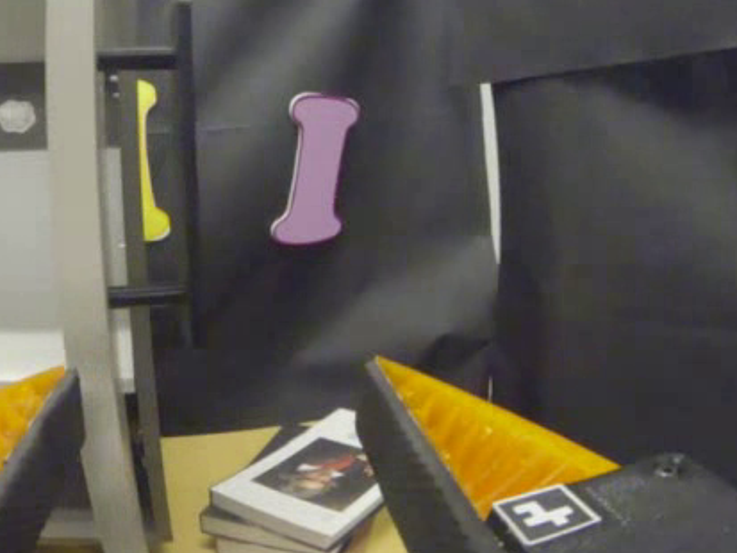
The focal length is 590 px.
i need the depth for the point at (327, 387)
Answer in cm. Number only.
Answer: 118.5
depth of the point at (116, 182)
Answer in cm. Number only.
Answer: 37.5
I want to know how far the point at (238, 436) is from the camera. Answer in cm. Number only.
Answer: 100.9
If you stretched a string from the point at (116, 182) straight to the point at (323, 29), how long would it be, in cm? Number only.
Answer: 74.8
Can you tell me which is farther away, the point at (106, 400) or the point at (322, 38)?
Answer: point at (322, 38)
